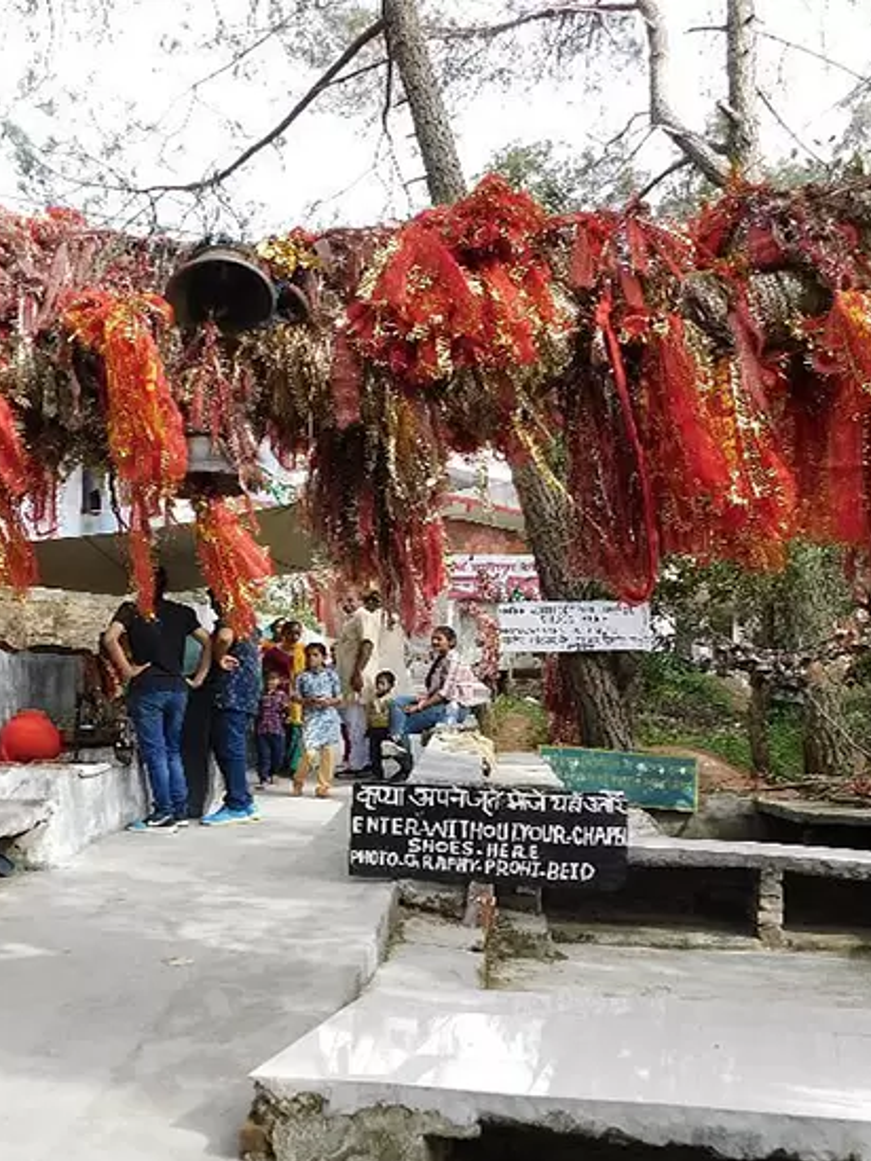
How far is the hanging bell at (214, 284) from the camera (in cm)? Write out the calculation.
Edge pixels: (164, 293), (277, 293)
Real span ≈ 31.1 cm
Apparent span = 277 − 164 = 113 px
Focal length ≈ 1100 px
Depth = focal length × real span / apparent span = 1100 × 31.1 / 113 = 302.7 cm
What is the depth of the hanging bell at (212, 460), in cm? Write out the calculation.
Edge pixels: (206, 432), (206, 497)
Real span ≈ 18.5 cm
Apparent span = 497 − 432 = 65 px
Depth = focal length × real span / apparent span = 1100 × 18.5 / 65 = 313.1 cm
